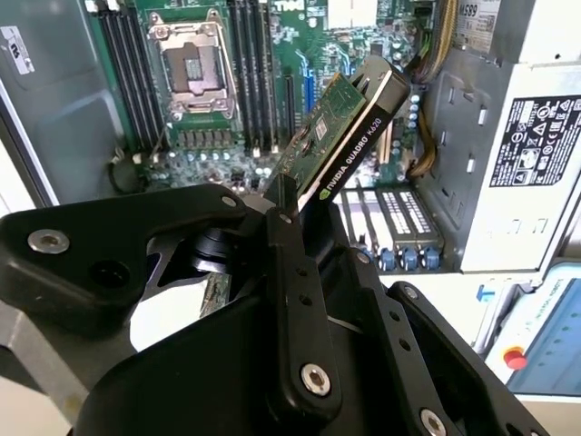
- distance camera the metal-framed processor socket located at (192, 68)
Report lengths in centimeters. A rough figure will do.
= 36
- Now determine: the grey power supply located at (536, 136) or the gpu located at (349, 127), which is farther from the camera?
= grey power supply
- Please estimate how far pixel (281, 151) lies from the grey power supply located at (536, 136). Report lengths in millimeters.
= 240
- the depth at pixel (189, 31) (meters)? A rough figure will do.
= 0.34
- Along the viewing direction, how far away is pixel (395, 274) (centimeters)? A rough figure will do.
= 31
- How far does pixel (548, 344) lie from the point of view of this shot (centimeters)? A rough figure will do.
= 57
